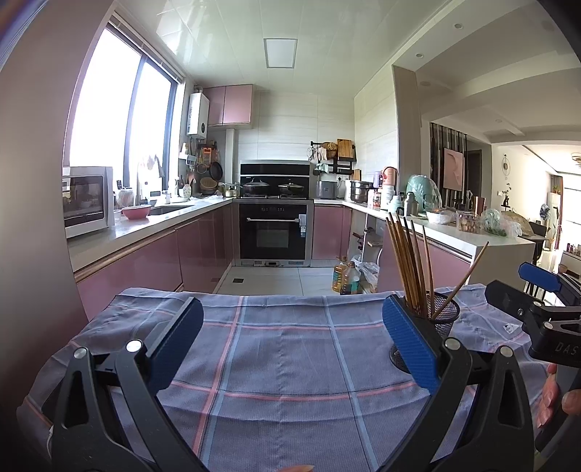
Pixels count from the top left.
[request] Not the length, the width: how wide is the oven at 273,231? Round it. Tell me briefly.
[reply] About 3 feet.
[request] The oven at 273,231 is how far from the camera? Round it. Answer in a sentence.
[reply] It's about 8 feet away.
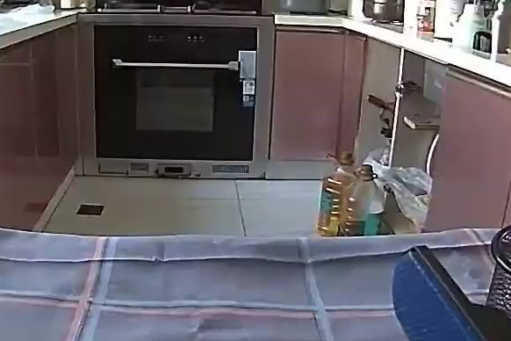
[request] The oven at 182,86 is how far from the camera? Round it. Answer in a sentence.
[reply] It's about 8 feet away.
